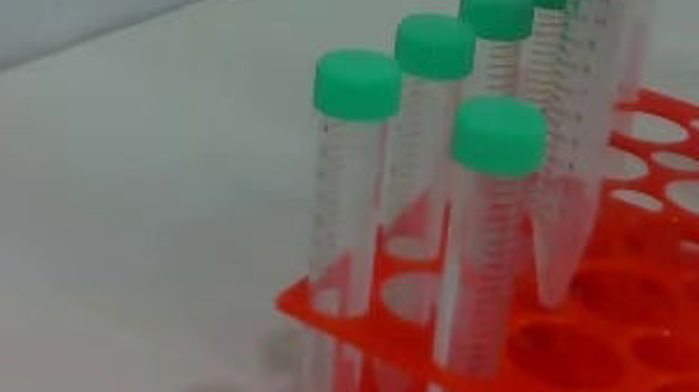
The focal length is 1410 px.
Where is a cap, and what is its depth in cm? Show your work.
Location: (500, 131)
Endpoints: (454, 138), (544, 138)
Apparent size = 544 - 454 = 90 px
True size: about 1.9 cm
Distance from the camera = focal length * true size / apparent size = 1410 * 1.9 / 90 = 29.8 cm
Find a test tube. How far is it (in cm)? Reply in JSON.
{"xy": [354, 96], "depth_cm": 32.5}
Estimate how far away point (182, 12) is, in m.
0.68
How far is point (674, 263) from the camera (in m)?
0.39
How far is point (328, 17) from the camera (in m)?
0.69
